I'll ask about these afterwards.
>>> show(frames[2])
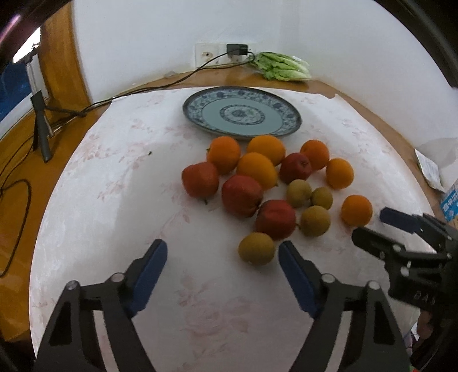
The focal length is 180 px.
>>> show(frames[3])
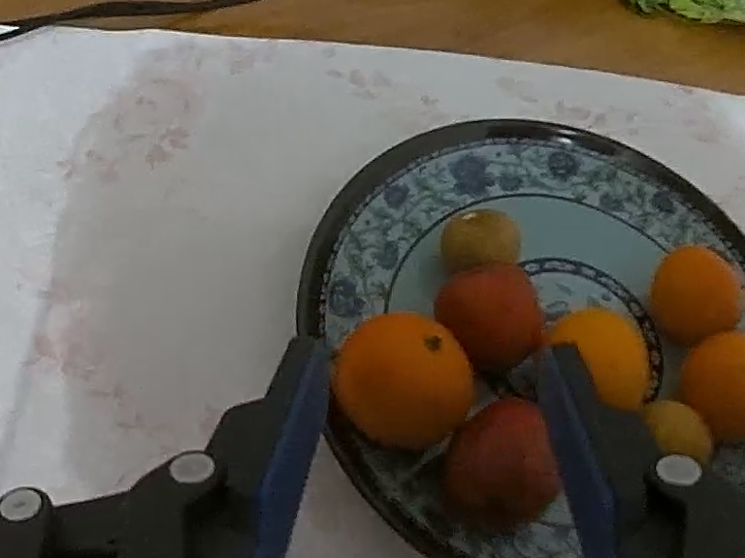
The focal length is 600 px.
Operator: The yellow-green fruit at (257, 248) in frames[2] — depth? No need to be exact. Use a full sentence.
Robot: The image puts the yellow-green fruit at (257, 248) in frames[2] at a depth of 109 mm.
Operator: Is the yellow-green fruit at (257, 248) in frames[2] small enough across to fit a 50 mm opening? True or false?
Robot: True
